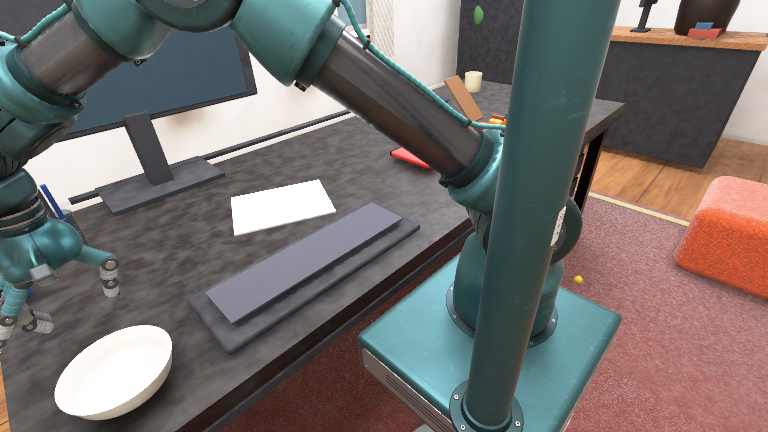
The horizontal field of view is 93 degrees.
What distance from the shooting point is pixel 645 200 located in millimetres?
2357

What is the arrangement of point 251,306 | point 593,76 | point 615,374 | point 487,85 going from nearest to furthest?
point 593,76, point 251,306, point 615,374, point 487,85

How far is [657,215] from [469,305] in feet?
7.230

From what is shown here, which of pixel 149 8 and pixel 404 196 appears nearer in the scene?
pixel 149 8

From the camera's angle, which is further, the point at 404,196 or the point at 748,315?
the point at 748,315

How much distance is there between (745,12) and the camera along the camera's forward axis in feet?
9.067

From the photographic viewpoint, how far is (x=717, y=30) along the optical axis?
89.88 inches

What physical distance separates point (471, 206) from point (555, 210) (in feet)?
0.581

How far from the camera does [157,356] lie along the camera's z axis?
60.8cm

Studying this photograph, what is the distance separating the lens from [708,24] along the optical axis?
7.563 ft

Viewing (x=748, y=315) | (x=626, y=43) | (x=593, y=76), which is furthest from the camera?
(x=626, y=43)

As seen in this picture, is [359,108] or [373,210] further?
[373,210]

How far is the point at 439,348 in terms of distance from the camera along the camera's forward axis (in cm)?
54.2

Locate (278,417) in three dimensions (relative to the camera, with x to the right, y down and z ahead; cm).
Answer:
(-36.1, 68.9, 126.0)

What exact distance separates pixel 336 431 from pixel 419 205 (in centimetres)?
80.9

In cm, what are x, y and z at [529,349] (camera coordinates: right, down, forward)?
(21.1, 19.4, 53.5)

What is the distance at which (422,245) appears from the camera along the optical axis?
0.854 meters

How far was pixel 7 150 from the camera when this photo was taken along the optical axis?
0.391 m

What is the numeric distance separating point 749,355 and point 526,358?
149.7 centimetres

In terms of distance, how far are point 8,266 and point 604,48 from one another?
0.673 metres

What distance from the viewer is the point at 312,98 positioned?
333.9 centimetres

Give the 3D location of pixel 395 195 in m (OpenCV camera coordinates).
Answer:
(0.033, -0.059, 1.053)

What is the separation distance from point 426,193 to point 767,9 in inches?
135.57
